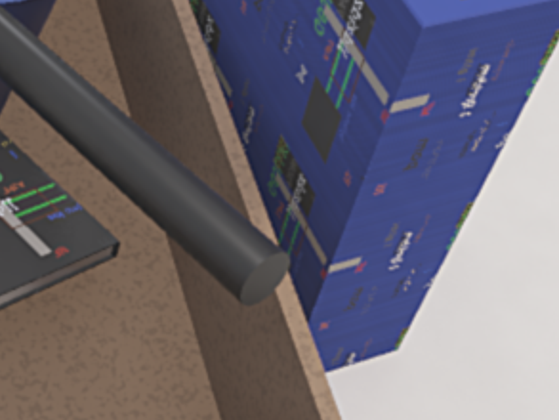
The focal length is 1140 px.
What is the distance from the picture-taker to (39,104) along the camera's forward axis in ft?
1.361

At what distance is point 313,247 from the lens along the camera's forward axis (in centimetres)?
45.4

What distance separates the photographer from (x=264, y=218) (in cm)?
42.2

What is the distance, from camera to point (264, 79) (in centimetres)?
45.8

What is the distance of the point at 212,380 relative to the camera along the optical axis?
1.653 feet

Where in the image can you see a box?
(359, 21)

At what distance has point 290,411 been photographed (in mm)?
405
